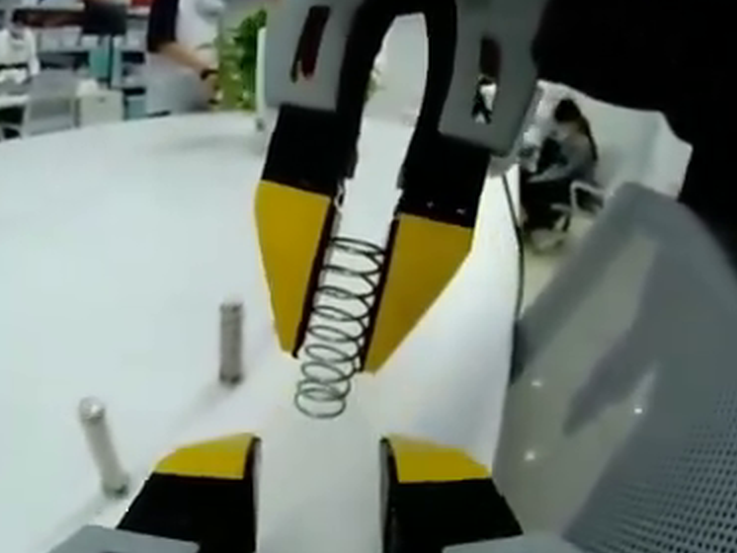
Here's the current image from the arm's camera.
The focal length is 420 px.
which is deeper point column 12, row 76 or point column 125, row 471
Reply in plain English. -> Of point column 12, row 76 and point column 125, row 471, the one sitting further away is point column 12, row 76.
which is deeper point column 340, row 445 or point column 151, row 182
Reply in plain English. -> Of point column 340, row 445 and point column 151, row 182, the one sitting further away is point column 151, row 182.
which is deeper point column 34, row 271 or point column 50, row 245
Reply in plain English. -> Of point column 34, row 271 and point column 50, row 245, the one sitting further away is point column 50, row 245.
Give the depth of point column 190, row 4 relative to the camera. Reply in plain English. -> The estimated depth of point column 190, row 4 from the camera is 122.4 cm.
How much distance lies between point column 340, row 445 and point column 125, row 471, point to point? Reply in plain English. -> The actual distance between point column 340, row 445 and point column 125, row 471 is close to 11.8 cm.
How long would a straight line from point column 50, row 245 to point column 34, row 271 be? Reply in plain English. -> The direct distance between point column 50, row 245 and point column 34, row 271 works out to 6.2 cm.
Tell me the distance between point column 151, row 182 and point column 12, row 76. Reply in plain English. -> In the real scene, point column 151, row 182 and point column 12, row 76 are separated by 273.8 cm, point to point.
